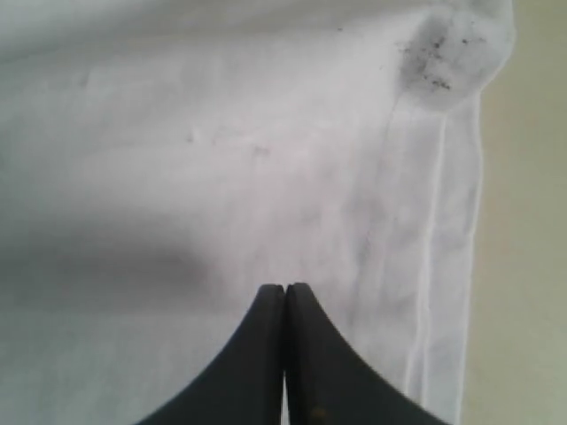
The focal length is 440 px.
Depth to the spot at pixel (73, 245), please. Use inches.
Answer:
Roughly 5 inches.
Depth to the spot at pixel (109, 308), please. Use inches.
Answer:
Roughly 5 inches.
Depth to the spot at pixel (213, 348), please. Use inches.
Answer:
Roughly 5 inches.
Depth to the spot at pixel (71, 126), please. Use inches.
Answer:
Roughly 5 inches.
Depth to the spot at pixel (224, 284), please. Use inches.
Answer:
Roughly 5 inches.
